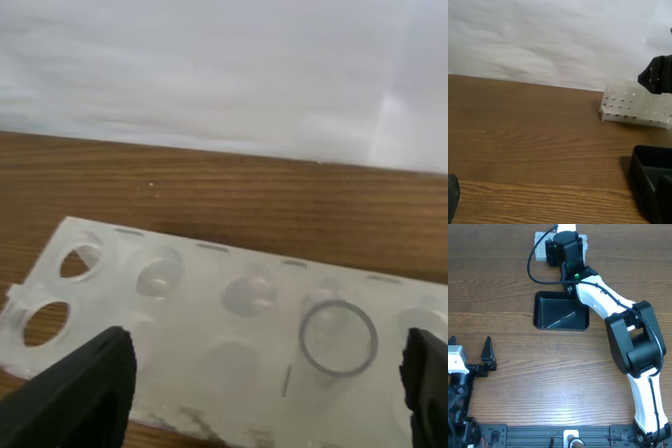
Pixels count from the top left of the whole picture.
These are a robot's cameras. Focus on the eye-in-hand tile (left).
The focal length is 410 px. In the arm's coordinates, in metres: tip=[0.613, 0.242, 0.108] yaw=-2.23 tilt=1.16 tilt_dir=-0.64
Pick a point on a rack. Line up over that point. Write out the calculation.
Rack: at (281, 310)
Where the gripper would land: (271, 389)
Offset right in the image ≈ 0.003 m
Offset up in the image ≈ 0.024 m
Image right, in the arm's axes = (cos(yaw), sin(yaw)) = (cos(-2.23), sin(-2.23)) = (-0.612, -0.790)
Image up, in the arm's axes = (-sin(yaw), cos(yaw)) = (0.790, -0.612)
Move = offset right × image right + offset up × image up = 0.003 × (-0.612, -0.790) + 0.024 × (0.790, -0.612) = (0.017, -0.017) m
New position = tip + move = (0.613, 0.242) + (0.017, -0.017) = (0.630, 0.225) m
Length of the move = √(0.017² + (-0.017)²) = 0.024 m
Already lined up (within 0.02 m)? 0.024 ≥ 0.02, so no
